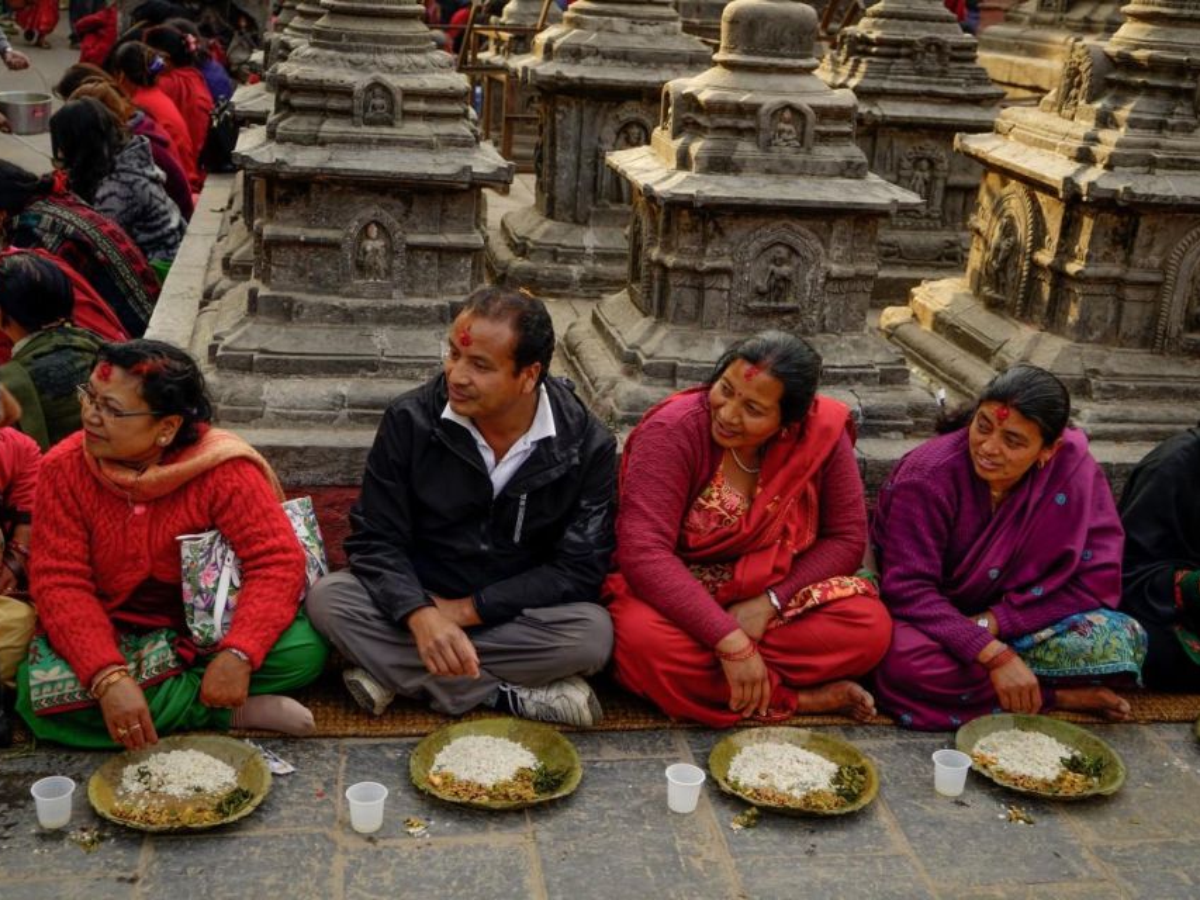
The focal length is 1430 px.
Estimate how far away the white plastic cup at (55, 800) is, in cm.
342.6
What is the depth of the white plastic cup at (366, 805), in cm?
351.4
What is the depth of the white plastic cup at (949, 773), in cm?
388.7
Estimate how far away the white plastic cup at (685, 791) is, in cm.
369.5
